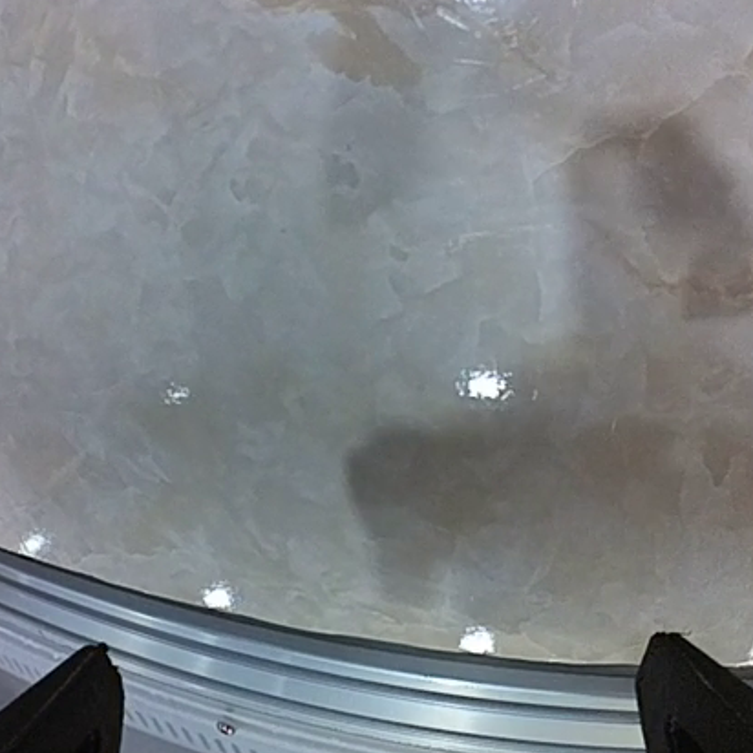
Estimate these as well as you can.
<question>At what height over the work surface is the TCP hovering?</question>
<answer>The tips are 3.5 in up.</answer>
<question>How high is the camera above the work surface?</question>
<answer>The camera is at 5.8 in.</answer>
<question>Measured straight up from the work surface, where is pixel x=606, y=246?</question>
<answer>It's 0.0 in up.</answer>
